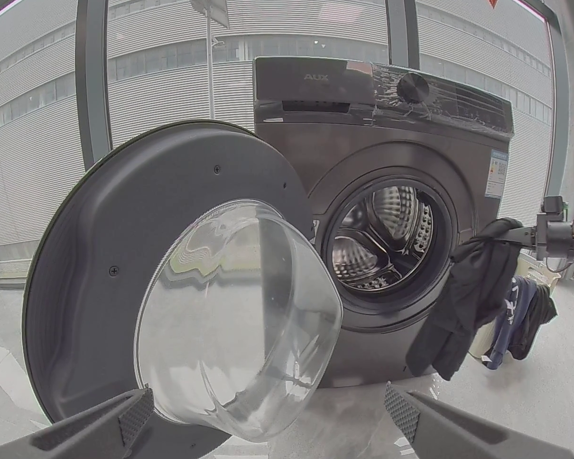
Is the point at x=140, y=458 at less than 70 mm from the camera?
No.

How far is the point at x=340, y=202 from where the picture was taken? Report lengths in mm. Digits only.
494

whats closer to the camera the point at x=175, y=114 or the point at x=369, y=74
point at x=369, y=74

The point at x=83, y=241 or the point at x=251, y=49, farther from camera?
point at x=251, y=49

